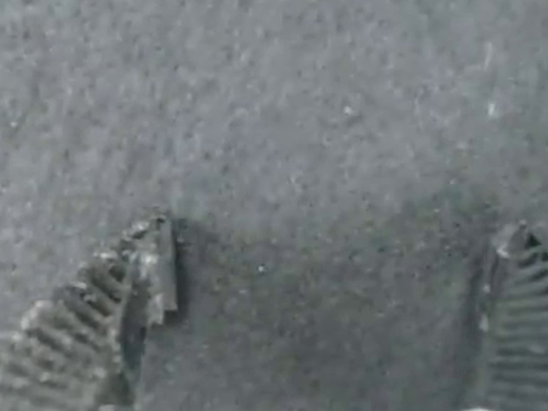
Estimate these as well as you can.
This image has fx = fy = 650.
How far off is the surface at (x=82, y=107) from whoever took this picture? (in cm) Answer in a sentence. The surface at (x=82, y=107) appears at a camera distance of 12 centimeters.
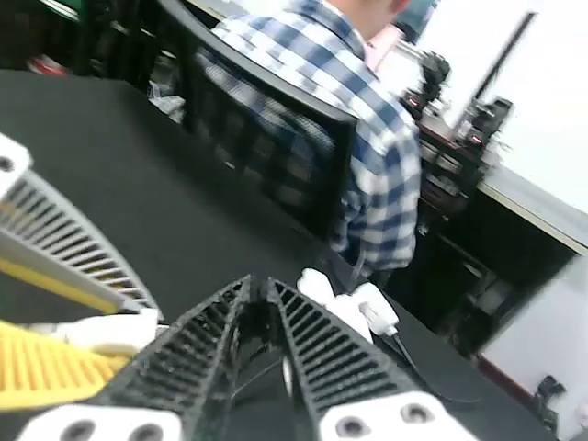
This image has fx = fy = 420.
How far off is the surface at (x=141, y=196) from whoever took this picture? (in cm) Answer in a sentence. The surface at (x=141, y=196) appears at a camera distance of 47 centimeters.
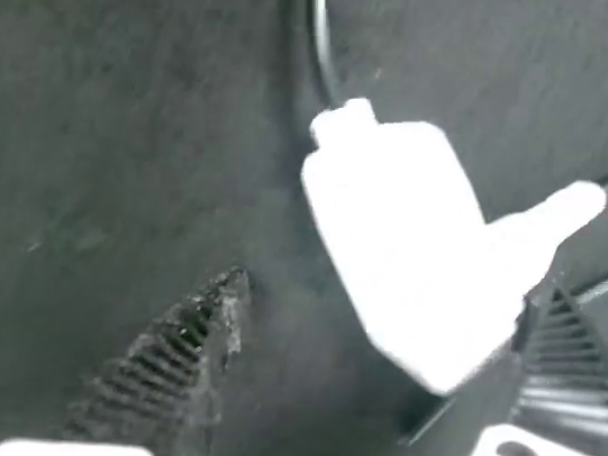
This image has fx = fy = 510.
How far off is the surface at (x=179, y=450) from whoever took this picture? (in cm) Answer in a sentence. The surface at (x=179, y=450) appears at a camera distance of 8 centimeters.
